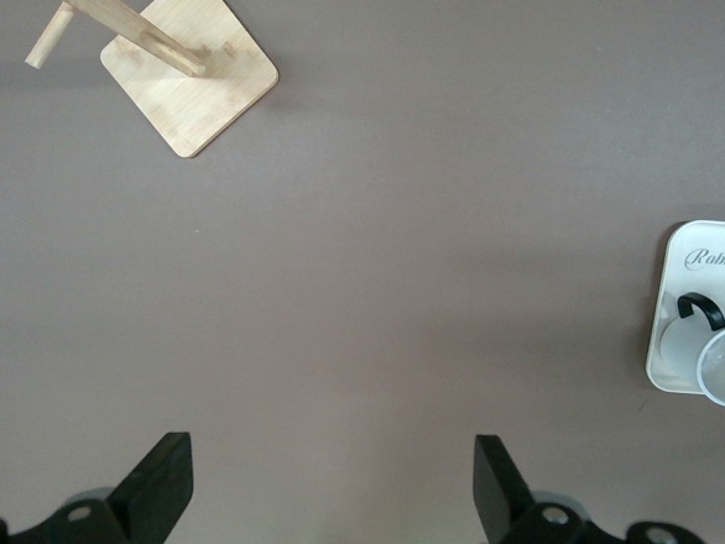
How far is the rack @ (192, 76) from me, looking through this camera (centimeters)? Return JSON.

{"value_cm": 55.3}

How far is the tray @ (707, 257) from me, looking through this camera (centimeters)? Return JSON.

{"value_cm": 58.8}

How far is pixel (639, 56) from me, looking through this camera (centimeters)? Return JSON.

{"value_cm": 55.9}

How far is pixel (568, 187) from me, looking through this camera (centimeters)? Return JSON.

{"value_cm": 58.7}

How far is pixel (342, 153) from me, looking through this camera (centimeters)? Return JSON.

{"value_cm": 59.3}

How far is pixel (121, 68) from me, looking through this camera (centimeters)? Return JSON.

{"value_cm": 58.0}

